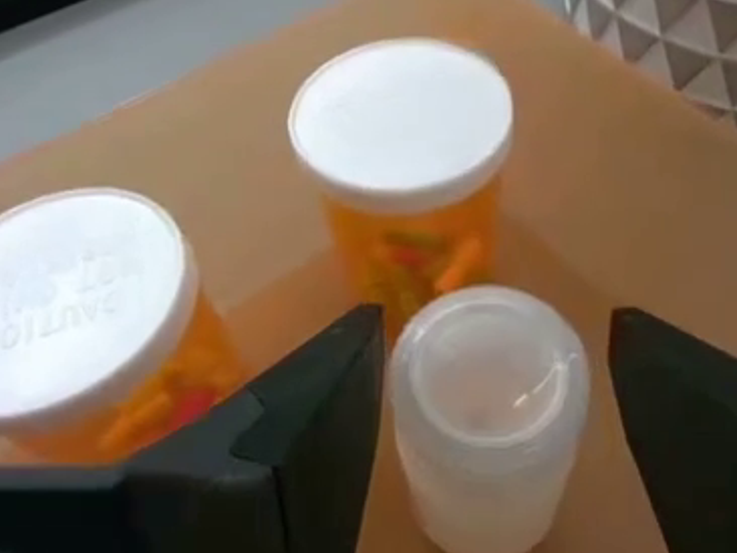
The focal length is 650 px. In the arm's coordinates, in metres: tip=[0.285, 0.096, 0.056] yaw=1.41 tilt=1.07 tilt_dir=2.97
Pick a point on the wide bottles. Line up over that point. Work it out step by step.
Wide bottles: at (47, 304)
Where the gripper would land: (501, 332)
Error right in the picture: about -0.074 m
Error up in the picture: about 0.000 m
Picture right, in the arm's axes = (cos(yaw), sin(yaw)) = (cos(1.41), sin(1.41)) = (0.160, 0.987)
Picture up, in the arm's axes = (-sin(yaw), cos(yaw)) = (-0.987, 0.160)
Move = error right * picture right + error up * picture up = -0.074 * (0.160, 0.987) + 0.000 * (-0.987, 0.160) = (-0.012, -0.073) m
Target = tip + move = (0.285, 0.096) + (-0.012, -0.073) = (0.273, 0.023) m
Length of the move = sqrt((-0.012)^2 + (-0.073)^2) = 0.074 m
Lined up already (within 0.02 m)? 0.074 >= 0.02, so no
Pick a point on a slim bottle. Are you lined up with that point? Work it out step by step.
Slim bottle: at (484, 453)
Where the gripper would land: (501, 332)
Error right in the picture: about -0.004 m
Error up in the picture: about -0.021 m
Picture right, in the arm's axes = (cos(yaw), sin(yaw)) = (cos(1.41), sin(1.41)) = (0.160, 0.987)
Picture up, in the arm's axes = (-sin(yaw), cos(yaw)) = (-0.987, 0.160)
Move = error right * picture right + error up * picture up = -0.004 * (0.160, 0.987) + (-0.021) * (-0.987, 0.160) = (0.020, -0.007) m
Target = tip + move = (0.285, 0.096) + (0.020, -0.007) = (0.305, 0.089) m
Length of the move = sqrt(0.020^2 + (-0.007)^2) = 0.021 m
Lined up (within 0.02 m)? 0.021 >= 0.02, so no
